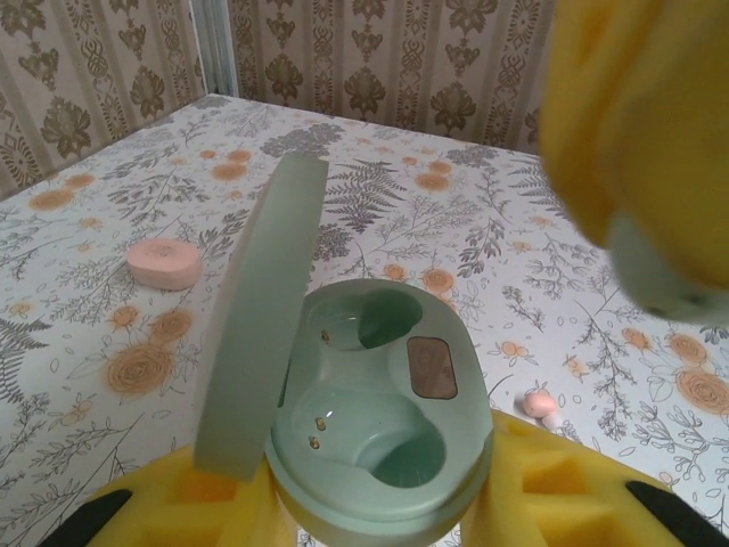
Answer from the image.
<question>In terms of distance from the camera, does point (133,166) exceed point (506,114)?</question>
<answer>no</answer>
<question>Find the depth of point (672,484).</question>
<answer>about 26.1 centimeters</answer>
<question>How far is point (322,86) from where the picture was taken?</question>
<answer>about 71.2 centimeters</answer>
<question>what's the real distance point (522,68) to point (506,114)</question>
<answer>about 6.4 centimeters</answer>
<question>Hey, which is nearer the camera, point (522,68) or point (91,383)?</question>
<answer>point (91,383)</answer>
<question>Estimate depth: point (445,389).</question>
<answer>about 8.0 centimeters</answer>
